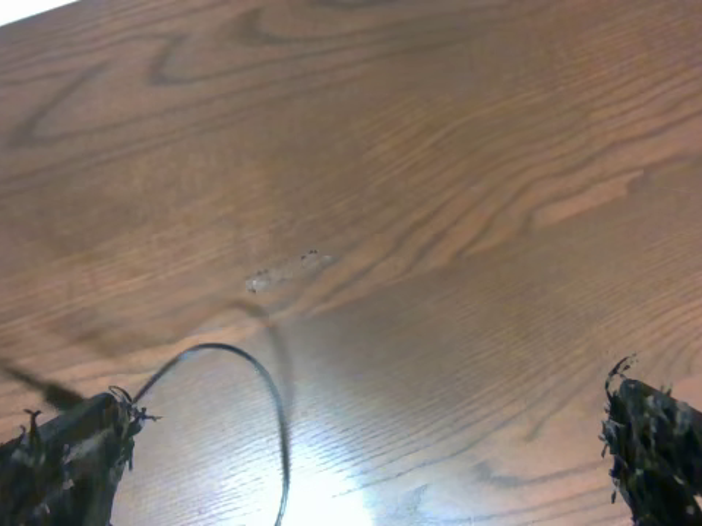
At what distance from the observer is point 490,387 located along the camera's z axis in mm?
434

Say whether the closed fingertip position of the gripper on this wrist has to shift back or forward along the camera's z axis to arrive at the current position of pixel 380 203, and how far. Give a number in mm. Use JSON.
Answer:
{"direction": "forward", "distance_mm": 344}

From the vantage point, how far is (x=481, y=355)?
1.426 ft

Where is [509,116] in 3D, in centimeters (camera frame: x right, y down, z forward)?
(15.0, -13.9, 44.5)

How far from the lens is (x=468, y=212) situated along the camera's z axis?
0.440m

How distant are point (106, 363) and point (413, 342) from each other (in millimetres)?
277

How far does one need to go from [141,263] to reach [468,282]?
299 millimetres

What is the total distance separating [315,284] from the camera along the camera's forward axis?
1.426 feet

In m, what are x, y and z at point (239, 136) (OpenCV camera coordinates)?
(-0.103, -0.117, 0.439)

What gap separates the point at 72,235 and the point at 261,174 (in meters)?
0.179

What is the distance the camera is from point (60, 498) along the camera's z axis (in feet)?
0.260

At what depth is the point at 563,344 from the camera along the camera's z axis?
0.437m

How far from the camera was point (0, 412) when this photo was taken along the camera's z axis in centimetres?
42.4

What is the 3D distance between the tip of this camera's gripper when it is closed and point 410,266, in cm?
34.7

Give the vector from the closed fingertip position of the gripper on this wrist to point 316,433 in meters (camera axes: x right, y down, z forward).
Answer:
(-0.032, 0.119, 0.334)

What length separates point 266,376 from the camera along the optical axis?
430mm

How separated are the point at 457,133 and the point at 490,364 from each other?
0.217 metres

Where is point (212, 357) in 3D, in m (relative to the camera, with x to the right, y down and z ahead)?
(-0.124, 0.085, 0.430)

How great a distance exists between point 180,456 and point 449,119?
0.395 metres

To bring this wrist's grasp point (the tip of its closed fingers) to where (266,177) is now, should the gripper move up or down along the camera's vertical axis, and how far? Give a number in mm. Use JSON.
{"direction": "up", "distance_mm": 113}

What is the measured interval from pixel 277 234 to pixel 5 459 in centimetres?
37.2

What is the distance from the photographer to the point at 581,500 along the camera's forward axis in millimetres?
431
